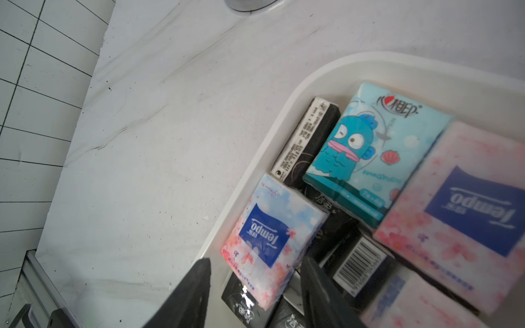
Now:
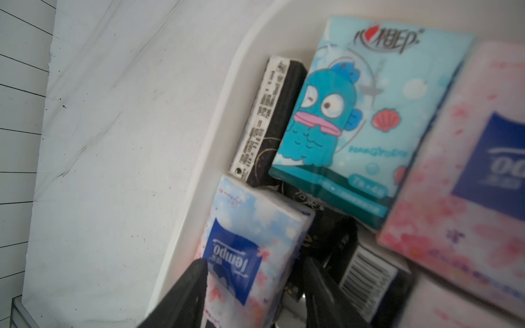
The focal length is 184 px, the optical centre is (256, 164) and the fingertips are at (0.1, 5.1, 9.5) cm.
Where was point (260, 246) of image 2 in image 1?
[289, 227]
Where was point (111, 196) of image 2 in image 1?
[145, 174]
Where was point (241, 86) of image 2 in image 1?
[291, 113]
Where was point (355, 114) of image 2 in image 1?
[370, 149]
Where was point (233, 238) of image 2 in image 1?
[268, 219]
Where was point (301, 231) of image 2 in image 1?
[320, 222]
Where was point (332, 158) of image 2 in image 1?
[350, 176]
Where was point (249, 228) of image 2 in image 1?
[283, 214]
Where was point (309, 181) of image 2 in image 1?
[332, 188]
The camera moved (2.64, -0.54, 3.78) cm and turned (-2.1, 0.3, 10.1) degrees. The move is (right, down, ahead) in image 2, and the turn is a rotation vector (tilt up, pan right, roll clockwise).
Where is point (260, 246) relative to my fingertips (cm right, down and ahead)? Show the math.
Same point in image 1: (289, 227)
Lens distortion: small
Without the rotation = (289, 227) rotated by (2.1, -0.3, -10.1) degrees = (297, 213)
Parallax in x = 297 - 260 = 37 px
Pixels from centre = 297 - 256 = 41 px
Depth = (focal length × move right - pixels from centre × move ahead) / parallax = (184 × 2.64 - 41 × 3.78) / 37 = (485.76 - 154.98) / 37 = 330.78 / 37 = 8.9 cm
Right of the camera ≈ 0.2 cm
Down from the camera ≈ 3.7 cm
From the fingertips = (right, down, depth) - fingertips = (0.2, 3.7, 8.9) - (0.1, 5.1, 9.5) = (0.1, -1.4, -0.6) cm
Between the fingers? maybe
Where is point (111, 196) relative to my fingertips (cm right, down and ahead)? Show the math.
Same point in image 1: (145, 174)
Lens distortion: small
Without the rotation = (145, 174) rotated by (2.1, -0.3, -10.1) degrees = (147, 187)
Parallax in x = 147 - 111 = 36 px
Pixels from centre = 147 - 256 = -109 px
Depth = (focal length × move right - pixels from centre × move ahead) / parallax = (184 × 2.64 - (-109) × 3.78) / 36 = (485.76 - (-412.02)) / 36 = 897.78 / 36 = 24.9 cm
Right of the camera ≈ -19.7 cm
Down from the camera ≈ 4.1 cm
From the fingertips = (right, down, depth) - fingertips = (-19.7, 4.1, 24.9) - (0.1, 5.1, 9.5) = (-19.8, -1.0, 15.4) cm
Between the fingers? no
